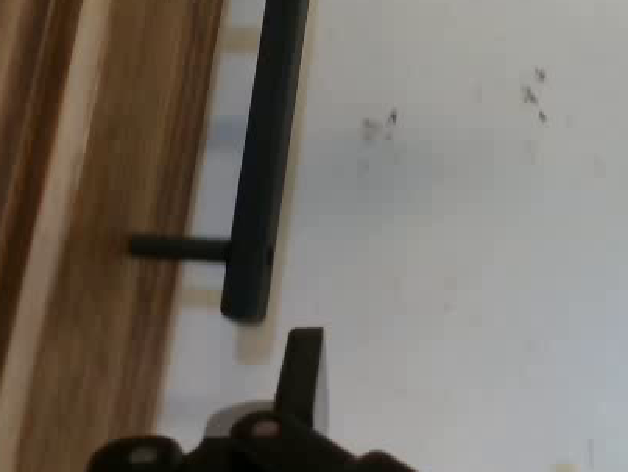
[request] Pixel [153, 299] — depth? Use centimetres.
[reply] 41.3 cm
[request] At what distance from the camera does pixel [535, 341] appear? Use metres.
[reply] 0.399 m
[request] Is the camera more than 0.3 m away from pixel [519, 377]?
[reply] yes
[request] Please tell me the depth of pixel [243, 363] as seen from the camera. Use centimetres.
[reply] 42.7 cm
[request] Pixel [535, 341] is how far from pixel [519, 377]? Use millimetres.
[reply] 17 mm
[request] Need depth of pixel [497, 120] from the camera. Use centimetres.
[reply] 42.6 cm
